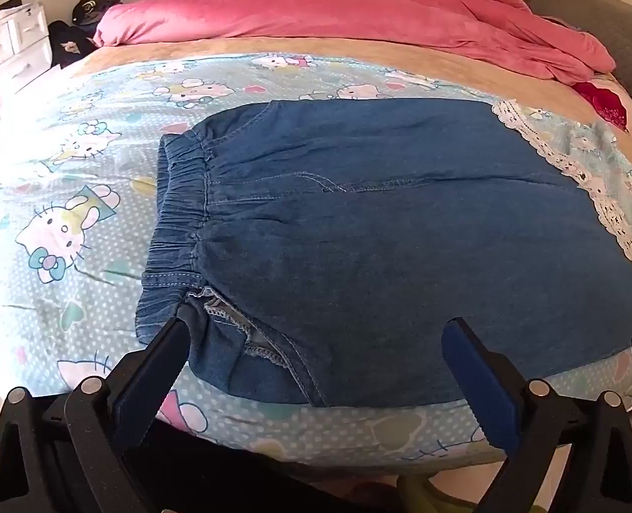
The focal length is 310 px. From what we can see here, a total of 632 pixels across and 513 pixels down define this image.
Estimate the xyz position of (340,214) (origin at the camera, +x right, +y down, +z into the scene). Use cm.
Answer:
(1.7, -3.0, 22.0)

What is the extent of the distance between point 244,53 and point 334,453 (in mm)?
643

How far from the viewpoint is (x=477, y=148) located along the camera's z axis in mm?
301

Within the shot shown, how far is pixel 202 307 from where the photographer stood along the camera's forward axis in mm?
161

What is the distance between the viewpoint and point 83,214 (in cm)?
22.1

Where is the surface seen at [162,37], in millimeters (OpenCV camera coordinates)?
(-421, -588, 603)

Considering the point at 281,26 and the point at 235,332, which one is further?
the point at 281,26

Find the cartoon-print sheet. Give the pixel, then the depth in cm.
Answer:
[64,199], 23.1 cm

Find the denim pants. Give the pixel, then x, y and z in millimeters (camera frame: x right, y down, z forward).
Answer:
(365, 229), at (34, -19, 213)

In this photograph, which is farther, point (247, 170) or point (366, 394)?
point (247, 170)

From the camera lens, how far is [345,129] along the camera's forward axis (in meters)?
0.300

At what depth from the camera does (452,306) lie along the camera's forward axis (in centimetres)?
18.5

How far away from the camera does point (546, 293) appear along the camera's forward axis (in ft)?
0.619

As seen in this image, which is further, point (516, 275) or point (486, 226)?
point (486, 226)

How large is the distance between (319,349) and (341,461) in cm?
7.6

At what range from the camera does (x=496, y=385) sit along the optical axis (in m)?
0.068

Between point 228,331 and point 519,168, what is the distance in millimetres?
333

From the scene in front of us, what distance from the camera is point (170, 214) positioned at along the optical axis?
0.203m

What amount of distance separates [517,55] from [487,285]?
100.8 centimetres
